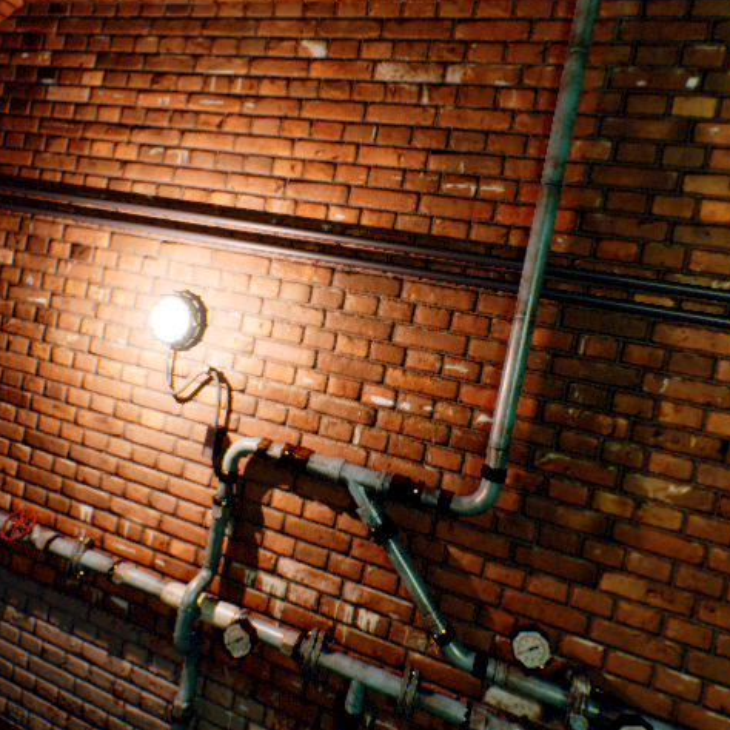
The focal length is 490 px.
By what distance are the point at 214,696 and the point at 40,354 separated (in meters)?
1.89

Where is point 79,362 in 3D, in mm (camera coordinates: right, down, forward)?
(-1464, -21, 2591)

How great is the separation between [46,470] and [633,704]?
2820mm

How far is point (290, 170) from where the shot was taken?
220cm

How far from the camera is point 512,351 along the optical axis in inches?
71.4

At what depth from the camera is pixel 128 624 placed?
8.18 feet

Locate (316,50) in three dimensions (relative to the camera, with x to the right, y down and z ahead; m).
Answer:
(-0.22, -1.43, 2.16)

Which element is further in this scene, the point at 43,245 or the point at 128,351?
the point at 43,245

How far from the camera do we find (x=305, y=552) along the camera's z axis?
219 centimetres

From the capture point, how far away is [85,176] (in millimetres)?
2579

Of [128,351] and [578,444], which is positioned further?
[128,351]

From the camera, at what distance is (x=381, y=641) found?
209 centimetres

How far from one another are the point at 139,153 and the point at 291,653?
242 centimetres

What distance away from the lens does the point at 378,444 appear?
2.08m

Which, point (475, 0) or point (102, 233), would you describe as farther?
point (102, 233)

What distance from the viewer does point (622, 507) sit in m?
1.79

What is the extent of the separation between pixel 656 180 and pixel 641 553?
1.35 metres

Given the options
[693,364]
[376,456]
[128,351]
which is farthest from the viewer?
[128,351]

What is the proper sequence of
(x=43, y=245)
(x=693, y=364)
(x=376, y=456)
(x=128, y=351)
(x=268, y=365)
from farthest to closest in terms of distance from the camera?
(x=43, y=245), (x=128, y=351), (x=268, y=365), (x=376, y=456), (x=693, y=364)

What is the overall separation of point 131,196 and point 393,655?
244cm

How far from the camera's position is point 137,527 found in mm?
2475

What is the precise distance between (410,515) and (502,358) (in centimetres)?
74

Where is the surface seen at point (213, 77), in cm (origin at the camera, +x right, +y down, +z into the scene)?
(-73, -140, 233)
